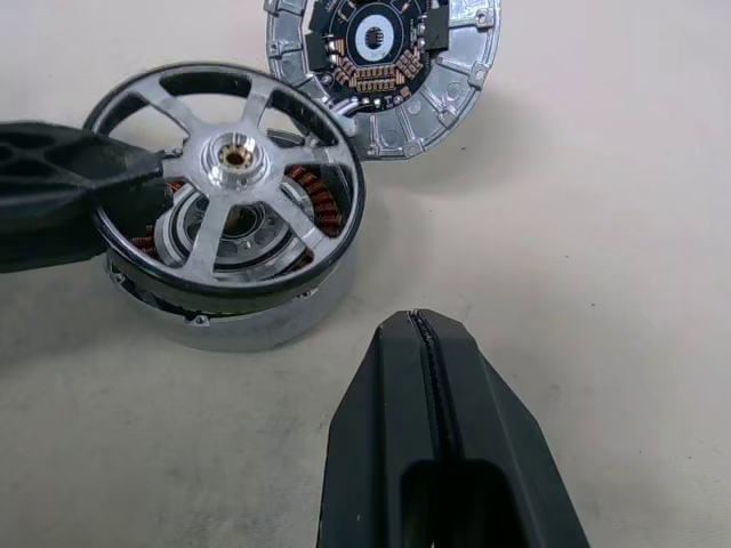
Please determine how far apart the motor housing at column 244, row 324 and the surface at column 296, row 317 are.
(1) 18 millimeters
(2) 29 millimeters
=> (1)
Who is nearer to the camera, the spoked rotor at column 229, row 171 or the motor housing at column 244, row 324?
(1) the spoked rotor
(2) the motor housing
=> (1)
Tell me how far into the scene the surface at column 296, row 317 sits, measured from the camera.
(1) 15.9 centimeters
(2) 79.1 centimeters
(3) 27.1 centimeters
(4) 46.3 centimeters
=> (1)
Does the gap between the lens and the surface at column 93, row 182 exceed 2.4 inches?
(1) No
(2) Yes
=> (2)
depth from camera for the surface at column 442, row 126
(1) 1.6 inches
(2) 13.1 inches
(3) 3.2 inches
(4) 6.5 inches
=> (4)
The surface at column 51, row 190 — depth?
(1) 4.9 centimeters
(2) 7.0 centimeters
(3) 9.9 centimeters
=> (3)
